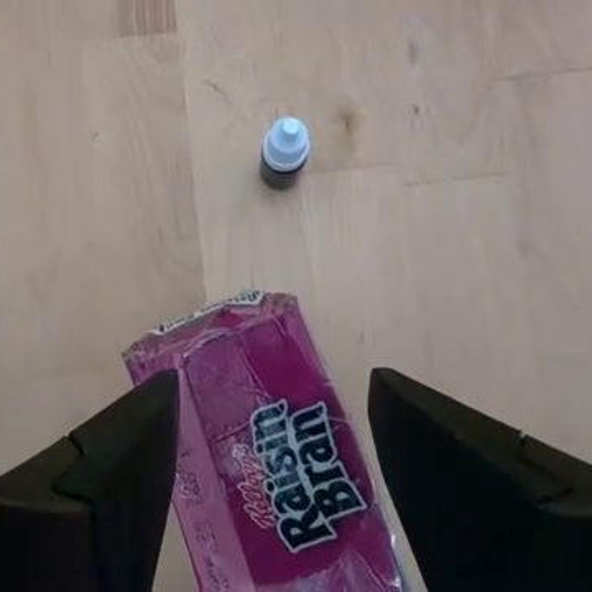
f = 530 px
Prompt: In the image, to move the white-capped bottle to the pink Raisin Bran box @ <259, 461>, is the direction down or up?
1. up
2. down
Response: 2

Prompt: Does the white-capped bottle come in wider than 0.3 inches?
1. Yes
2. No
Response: 1

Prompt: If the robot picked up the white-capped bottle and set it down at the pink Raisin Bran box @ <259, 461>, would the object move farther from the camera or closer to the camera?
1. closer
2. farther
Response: 1

